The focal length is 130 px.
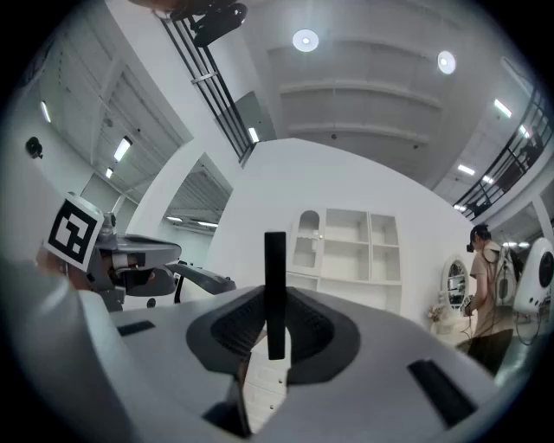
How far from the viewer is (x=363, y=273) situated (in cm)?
99.0

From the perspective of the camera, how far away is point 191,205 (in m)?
3.37

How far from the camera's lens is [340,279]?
0.91m

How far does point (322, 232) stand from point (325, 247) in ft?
0.85

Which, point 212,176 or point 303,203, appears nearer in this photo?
point 303,203

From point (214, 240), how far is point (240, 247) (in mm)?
445

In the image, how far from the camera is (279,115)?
12.369ft

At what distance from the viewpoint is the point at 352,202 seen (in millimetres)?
1462

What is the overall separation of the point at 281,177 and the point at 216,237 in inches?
50.43

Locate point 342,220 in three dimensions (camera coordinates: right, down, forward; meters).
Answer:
(0.693, -0.014, 1.323)

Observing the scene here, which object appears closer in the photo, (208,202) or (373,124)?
(208,202)

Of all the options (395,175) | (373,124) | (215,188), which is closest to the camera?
(395,175)

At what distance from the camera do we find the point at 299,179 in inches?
71.99

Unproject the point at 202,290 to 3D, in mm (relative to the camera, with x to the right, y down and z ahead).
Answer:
(-517, 475, 768)

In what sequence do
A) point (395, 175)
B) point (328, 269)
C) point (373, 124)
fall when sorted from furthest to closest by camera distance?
1. point (373, 124)
2. point (395, 175)
3. point (328, 269)

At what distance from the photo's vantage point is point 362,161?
68.90 inches

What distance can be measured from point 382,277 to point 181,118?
105.92 inches

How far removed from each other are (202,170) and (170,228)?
16.622 ft

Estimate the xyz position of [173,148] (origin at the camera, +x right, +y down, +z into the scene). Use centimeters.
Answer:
(-151.2, -106.1, 144.7)

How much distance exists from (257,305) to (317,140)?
5637 mm

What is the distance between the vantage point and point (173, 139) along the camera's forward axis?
4.307 ft

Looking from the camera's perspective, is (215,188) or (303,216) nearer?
(303,216)

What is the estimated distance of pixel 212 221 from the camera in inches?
152.47
